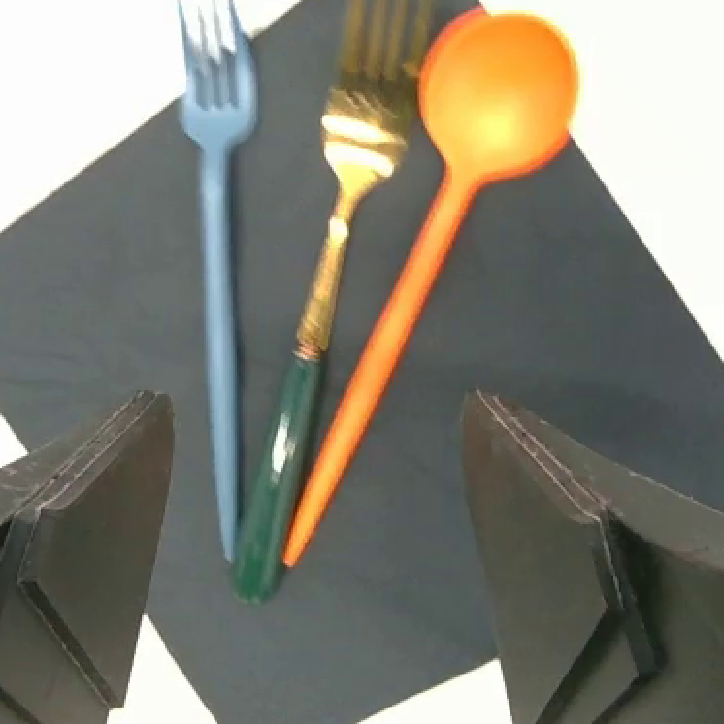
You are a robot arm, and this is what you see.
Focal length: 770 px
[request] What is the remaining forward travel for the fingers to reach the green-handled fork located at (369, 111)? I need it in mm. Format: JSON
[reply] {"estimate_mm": 101}
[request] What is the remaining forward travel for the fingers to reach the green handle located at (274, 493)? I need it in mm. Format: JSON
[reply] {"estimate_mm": 26}
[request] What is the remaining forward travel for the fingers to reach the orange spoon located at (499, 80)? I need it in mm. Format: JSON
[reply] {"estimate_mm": 92}
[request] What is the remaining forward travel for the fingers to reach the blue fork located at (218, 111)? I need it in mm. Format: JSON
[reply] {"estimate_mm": 110}
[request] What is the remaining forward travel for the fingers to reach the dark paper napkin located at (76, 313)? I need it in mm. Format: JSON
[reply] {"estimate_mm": 77}
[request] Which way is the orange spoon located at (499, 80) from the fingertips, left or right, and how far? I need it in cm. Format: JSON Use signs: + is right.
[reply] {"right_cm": 5.1}
